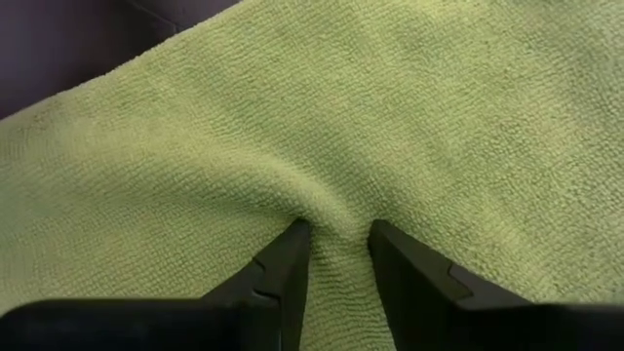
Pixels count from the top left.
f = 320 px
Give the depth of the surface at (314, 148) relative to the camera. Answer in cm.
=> 11.9 centimetres
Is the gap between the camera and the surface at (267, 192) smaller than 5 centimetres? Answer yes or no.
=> No
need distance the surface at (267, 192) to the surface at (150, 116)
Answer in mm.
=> 59 millimetres
